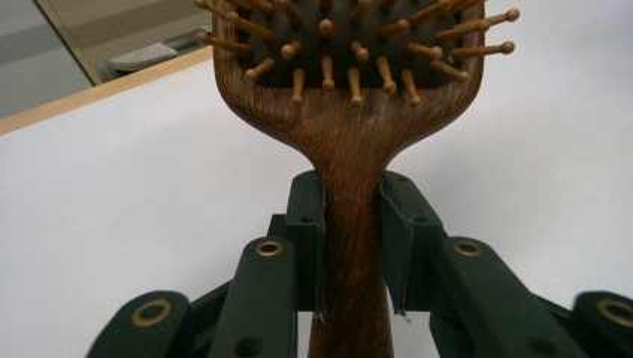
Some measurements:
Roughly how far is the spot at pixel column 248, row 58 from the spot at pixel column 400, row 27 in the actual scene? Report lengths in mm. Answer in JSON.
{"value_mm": 38}
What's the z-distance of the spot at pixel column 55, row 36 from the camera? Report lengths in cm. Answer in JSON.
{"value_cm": 105.8}
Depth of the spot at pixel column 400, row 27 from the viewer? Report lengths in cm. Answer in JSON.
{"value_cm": 7.5}
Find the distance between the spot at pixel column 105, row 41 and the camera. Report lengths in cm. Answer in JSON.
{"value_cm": 116.2}
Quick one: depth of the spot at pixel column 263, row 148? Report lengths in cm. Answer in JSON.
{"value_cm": 25.1}
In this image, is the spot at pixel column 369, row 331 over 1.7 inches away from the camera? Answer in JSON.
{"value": true}
